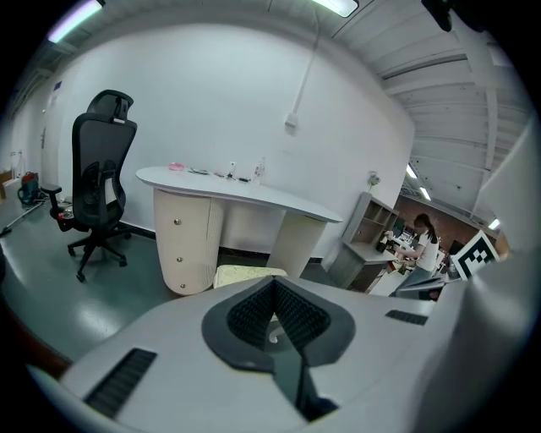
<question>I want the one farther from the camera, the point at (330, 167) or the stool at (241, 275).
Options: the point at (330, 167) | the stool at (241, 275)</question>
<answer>the point at (330, 167)</answer>
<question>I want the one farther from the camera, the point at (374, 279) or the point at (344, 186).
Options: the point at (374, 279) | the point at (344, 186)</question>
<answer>the point at (374, 279)</answer>
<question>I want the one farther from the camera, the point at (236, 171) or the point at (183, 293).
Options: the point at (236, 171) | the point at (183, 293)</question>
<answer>the point at (236, 171)</answer>
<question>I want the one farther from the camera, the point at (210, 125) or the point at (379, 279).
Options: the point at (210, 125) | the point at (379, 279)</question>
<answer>the point at (379, 279)</answer>
